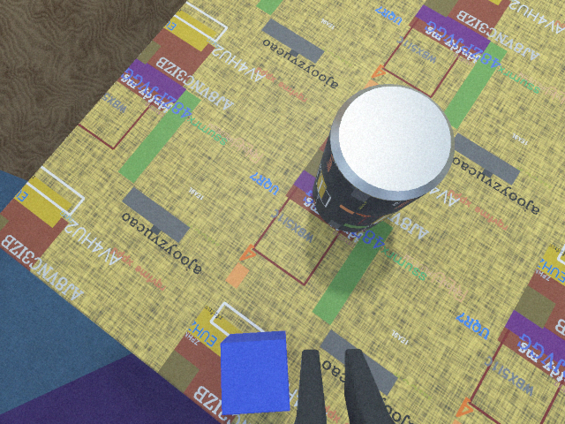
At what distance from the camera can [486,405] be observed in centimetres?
26.6

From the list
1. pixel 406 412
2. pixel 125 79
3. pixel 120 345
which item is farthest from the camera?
pixel 120 345

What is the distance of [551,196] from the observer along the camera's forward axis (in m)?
0.299

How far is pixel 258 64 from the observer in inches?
12.80

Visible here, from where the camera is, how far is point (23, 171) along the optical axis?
63.7 cm

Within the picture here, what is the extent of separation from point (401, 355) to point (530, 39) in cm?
31.6

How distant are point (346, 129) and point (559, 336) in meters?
0.253

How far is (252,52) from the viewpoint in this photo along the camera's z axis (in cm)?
32.8

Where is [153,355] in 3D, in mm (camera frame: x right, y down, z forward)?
(-102, 113, 274)

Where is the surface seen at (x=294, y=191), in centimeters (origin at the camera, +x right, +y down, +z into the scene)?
(1.0, -1.8, 30.1)

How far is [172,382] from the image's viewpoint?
0.270 metres

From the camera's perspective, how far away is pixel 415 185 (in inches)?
6.89

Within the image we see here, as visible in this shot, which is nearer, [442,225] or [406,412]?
[406,412]

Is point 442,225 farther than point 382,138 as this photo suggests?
Yes

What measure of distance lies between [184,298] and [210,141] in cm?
13.6

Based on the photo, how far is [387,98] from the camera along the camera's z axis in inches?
7.26

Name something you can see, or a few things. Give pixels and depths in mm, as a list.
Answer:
- can (381, 156): 178 mm
- cube (254, 373): 230 mm

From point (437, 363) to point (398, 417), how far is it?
0.051m
